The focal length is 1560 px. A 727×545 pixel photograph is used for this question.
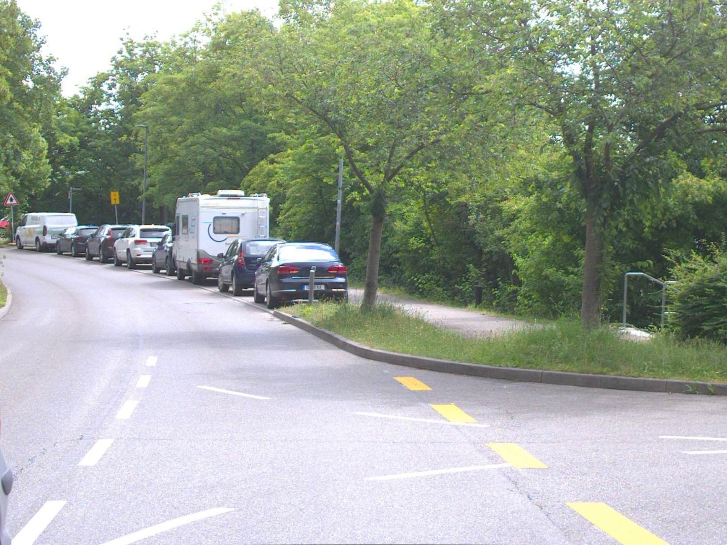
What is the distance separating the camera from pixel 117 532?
8491 millimetres

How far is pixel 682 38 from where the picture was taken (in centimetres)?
1810

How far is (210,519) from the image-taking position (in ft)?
29.5

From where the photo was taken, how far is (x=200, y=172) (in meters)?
73.4

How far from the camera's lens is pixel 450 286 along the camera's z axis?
41739 mm

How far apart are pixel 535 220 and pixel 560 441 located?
18.0 meters

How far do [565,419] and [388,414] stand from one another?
5.42ft

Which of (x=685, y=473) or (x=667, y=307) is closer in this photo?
(x=685, y=473)

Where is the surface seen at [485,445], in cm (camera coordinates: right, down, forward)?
(98, 139, 1261)

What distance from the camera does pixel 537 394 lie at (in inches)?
661

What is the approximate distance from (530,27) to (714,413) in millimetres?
4698

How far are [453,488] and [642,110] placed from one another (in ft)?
25.2

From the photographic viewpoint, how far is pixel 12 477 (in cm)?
600

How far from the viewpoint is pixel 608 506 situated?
9.52m

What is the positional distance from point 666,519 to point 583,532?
28.5 inches

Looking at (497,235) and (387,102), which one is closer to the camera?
(387,102)

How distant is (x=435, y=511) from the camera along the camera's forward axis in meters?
9.25

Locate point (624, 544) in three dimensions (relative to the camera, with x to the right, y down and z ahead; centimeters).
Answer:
(139, 144, 827)

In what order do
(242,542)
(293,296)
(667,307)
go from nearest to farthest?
(242,542) → (667,307) → (293,296)

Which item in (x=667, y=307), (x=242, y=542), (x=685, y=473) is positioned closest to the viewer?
(x=242, y=542)

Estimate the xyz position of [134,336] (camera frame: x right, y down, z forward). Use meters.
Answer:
(-3.73, 1.03, 25.42)

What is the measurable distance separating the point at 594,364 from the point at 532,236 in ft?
50.0

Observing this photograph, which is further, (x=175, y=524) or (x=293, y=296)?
(x=293, y=296)
